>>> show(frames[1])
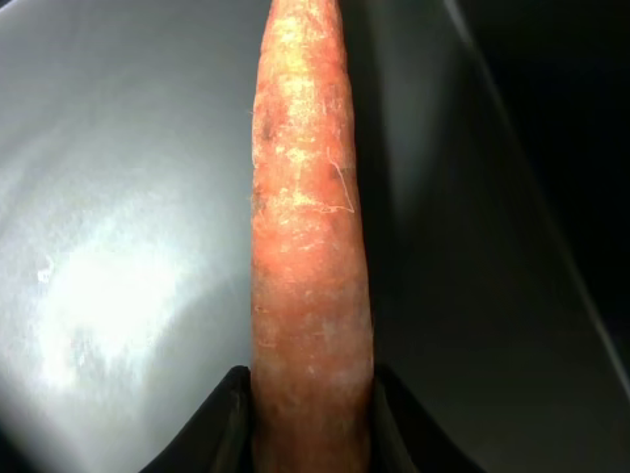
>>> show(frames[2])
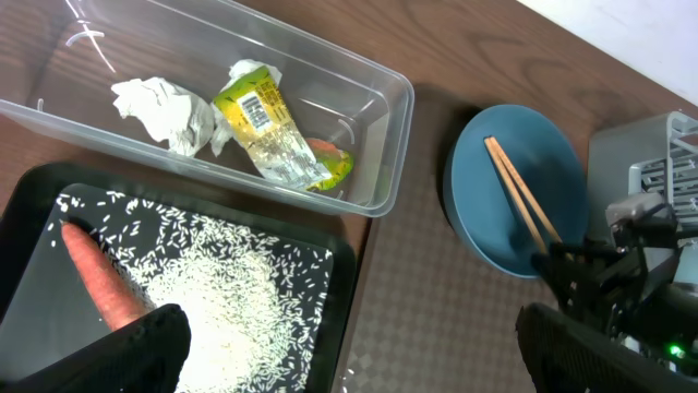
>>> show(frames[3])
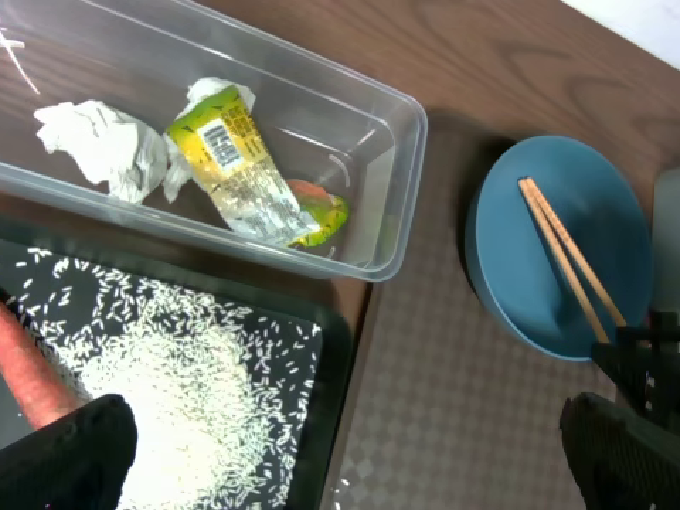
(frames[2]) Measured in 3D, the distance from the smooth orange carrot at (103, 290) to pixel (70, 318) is 4.0 cm.
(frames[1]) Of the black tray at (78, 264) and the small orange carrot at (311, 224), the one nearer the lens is the small orange carrot.
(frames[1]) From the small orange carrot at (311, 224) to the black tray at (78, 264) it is 6.7 cm.
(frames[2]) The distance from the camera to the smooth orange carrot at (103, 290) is 28.1 cm.
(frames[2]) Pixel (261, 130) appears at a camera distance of 31.6 cm.
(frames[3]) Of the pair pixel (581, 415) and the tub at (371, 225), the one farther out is the tub at (371, 225).
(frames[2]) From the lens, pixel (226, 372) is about 31.8 cm away.
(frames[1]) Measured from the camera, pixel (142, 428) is 11.8 cm away.
